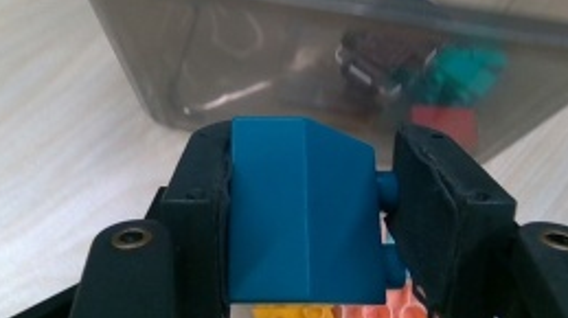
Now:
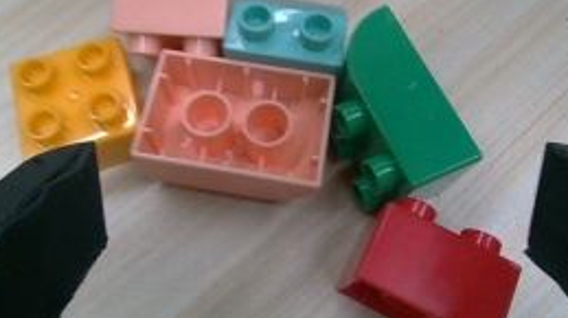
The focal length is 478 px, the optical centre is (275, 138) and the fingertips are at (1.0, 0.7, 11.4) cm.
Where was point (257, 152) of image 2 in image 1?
out of view
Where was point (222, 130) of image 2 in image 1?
out of view
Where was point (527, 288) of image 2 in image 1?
out of view
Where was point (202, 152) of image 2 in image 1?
out of view
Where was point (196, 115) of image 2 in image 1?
[372, 316]
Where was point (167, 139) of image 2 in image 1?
out of view
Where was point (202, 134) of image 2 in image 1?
out of view
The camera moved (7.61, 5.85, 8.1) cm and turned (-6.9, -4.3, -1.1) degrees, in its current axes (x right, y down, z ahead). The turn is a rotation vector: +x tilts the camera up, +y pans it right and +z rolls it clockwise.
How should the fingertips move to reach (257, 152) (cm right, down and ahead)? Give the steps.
Match in image 1: out of view, so can't triangulate
Depth ≈ 12.4 cm
Right of the camera = (x − centre x) × depth / focal length = (257 − 275) × 12.4 / 478 = -0.5 cm
Down from the camera = (y − centre y) × depth / focal length = (152 − 138) × 12.4 / 478 = 0.4 cm
From the fingertips = (right, down, depth) − fingertips = (-0.5, 0.4, 12.4) − (1.0, 0.7, 11.4) = (-1.5, -0.3, 1.0) cm
Between the fingers? maybe
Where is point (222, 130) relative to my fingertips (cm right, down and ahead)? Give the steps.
Match in image 1: out of view, so can't triangulate
Depth ≈ 12.4 cm
Right of the camera = (x − centre x) × depth / focal length = (222 − 275) × 12.4 / 478 = -1.4 cm
Down from the camera = (y − centre y) × depth / focal length = (130 − 138) × 12.4 / 478 = -0.2 cm
From the fingertips = (right, down, depth) − fingertips = (-1.4, -0.2, 12.4) − (1.0, 0.7, 11.4) = (-2.4, -0.9, 1.0) cm
Between the fingers? maybe
